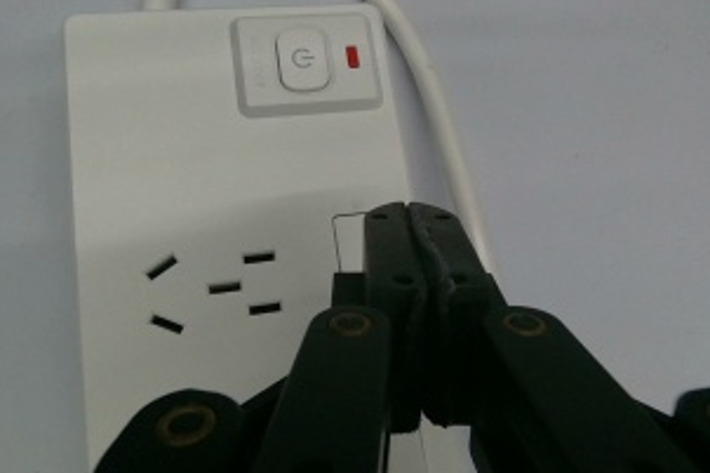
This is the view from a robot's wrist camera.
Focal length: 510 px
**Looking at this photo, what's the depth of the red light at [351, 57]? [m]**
0.14 metres

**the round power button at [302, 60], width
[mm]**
13 millimetres

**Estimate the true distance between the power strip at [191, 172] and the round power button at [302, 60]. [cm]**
4 centimetres

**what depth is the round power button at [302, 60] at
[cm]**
14 centimetres

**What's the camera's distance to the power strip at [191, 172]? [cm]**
13 centimetres

